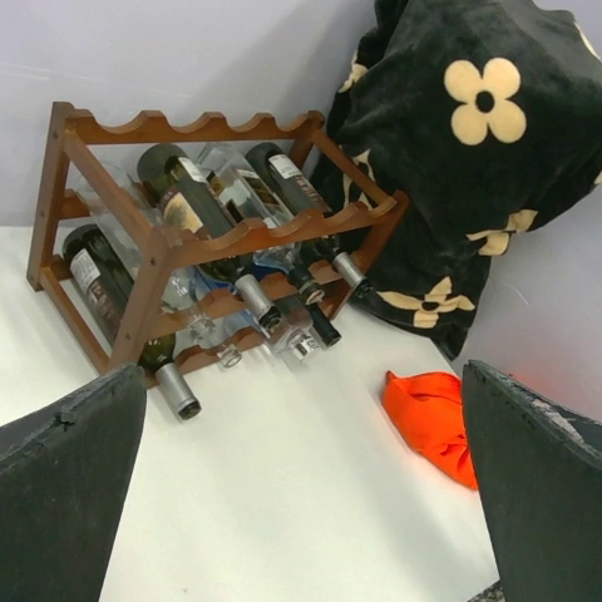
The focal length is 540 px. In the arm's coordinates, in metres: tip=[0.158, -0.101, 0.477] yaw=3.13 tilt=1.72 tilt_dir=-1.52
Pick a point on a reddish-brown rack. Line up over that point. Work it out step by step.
Reddish-brown rack: at (172, 250)
Where the gripper would land: below the image
Offset right in the image ≈ -0.036 m
Offset up in the image ≈ 0.308 m
Image right, in the arm's axes = (cos(yaw), sin(yaw)) = (cos(3.13), sin(3.13)) = (-1.000, 0.012)
Image up, in the arm's axes = (-sin(yaw), cos(yaw)) = (-0.012, -1.000)
Move = offset right · image right + offset up · image up = -0.036 · (-1.000, 0.012) + 0.308 · (-0.012, -1.000) = (0.032, -0.308) m
Goal = tip + move = (0.158, -0.101) + (0.032, -0.308) = (0.190, -0.409) m
Distance to move = √(0.032² + (-0.308)²) = 0.310 m
Lined up to begin with (within 0.02 m)? 0.310 ≥ 0.02, so no
